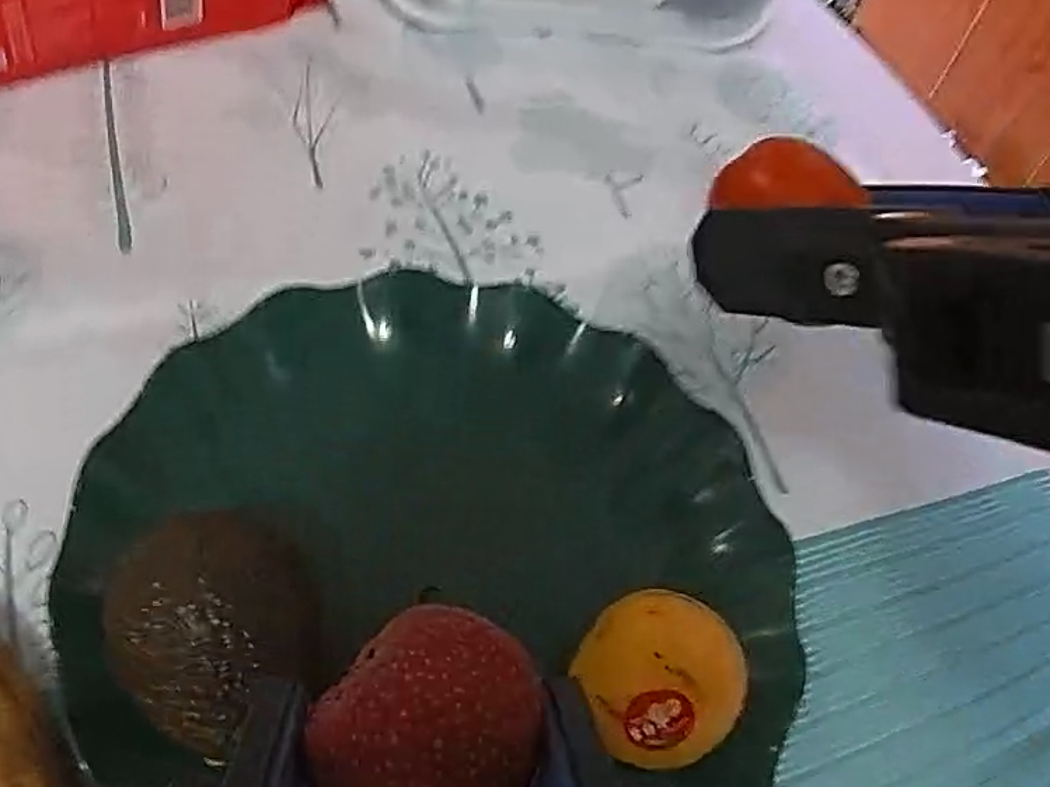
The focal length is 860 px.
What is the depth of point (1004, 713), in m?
0.283
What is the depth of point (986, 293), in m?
0.064
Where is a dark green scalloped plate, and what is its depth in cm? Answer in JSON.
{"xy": [414, 380], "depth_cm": 31.0}
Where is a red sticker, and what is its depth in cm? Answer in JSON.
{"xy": [659, 721], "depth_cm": 22.2}
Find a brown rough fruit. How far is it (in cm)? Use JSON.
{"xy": [199, 626], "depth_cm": 21.7}
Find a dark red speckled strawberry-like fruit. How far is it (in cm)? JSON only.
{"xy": [419, 720], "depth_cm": 10.0}
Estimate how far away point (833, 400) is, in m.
0.344
